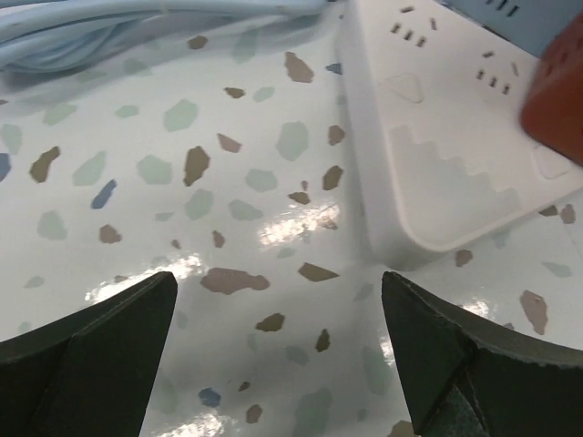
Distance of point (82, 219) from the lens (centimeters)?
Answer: 16.8 cm
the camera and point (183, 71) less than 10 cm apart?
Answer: No
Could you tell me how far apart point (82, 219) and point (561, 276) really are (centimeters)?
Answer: 23.4 cm
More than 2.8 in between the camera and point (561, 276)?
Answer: Yes
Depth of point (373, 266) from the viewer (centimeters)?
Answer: 16.9 cm
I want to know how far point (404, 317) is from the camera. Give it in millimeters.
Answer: 119 mm
